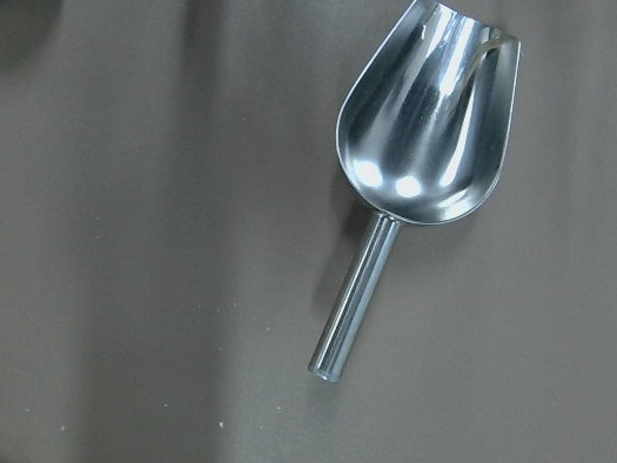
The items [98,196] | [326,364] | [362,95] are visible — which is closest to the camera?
[326,364]

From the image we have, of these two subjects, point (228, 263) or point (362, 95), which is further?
point (228, 263)

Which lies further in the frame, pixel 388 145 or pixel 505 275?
pixel 505 275

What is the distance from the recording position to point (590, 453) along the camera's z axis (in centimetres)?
34.9

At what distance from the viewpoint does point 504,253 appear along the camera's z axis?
13.67 inches

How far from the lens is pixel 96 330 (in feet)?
1.119

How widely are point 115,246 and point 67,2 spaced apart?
156mm

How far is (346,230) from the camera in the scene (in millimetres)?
345

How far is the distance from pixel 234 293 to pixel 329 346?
0.270 ft

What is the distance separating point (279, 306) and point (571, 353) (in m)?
0.190

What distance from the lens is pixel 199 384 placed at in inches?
13.50

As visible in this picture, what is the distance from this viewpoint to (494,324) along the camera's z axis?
0.347m

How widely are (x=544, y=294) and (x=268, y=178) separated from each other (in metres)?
0.192

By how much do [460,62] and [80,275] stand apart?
0.269 metres

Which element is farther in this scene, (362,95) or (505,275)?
(505,275)

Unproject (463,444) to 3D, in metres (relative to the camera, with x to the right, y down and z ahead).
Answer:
(0.099, 0.136, 0.347)

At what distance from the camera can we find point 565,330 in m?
0.349

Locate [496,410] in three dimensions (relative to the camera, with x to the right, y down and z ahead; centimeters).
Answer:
(12.0, 11.4, 34.8)

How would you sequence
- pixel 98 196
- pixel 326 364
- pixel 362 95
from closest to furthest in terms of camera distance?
pixel 326 364 → pixel 362 95 → pixel 98 196

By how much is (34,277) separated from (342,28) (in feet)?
0.815

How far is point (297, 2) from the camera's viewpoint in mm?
343

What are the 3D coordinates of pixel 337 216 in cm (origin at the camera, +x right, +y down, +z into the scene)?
(1.9, -0.9, 34.5)

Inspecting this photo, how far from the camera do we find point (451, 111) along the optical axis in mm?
325
